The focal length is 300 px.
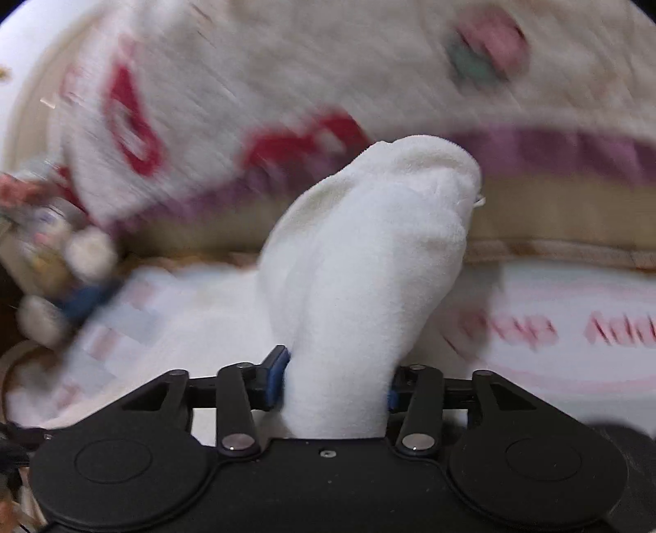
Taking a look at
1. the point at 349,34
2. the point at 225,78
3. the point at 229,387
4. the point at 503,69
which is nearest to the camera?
the point at 229,387

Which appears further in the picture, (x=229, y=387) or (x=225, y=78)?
(x=225, y=78)

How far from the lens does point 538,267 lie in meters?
0.256

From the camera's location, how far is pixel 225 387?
0.083 m

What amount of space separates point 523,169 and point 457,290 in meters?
0.132

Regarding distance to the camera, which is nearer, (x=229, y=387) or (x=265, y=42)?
(x=229, y=387)

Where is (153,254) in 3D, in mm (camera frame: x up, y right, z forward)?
(68, -412, 644)

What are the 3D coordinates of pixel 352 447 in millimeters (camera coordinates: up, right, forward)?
(-35, 6, 58)

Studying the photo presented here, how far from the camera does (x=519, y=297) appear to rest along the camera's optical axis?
0.793ft

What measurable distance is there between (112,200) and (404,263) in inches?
26.98

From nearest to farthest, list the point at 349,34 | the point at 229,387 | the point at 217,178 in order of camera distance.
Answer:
1. the point at 229,387
2. the point at 349,34
3. the point at 217,178

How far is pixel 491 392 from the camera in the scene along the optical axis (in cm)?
7.6

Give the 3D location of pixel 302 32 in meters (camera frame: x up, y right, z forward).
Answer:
(0.222, -0.021, 0.202)

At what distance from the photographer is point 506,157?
206 mm

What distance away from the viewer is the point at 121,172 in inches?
18.63

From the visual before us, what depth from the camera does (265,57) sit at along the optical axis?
23.1cm

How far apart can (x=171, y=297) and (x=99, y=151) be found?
0.363 metres

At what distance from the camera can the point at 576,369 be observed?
0.550 feet

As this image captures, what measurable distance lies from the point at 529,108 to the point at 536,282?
0.162m

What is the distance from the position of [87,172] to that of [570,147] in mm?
818

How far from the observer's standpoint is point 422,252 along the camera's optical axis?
4.46 inches
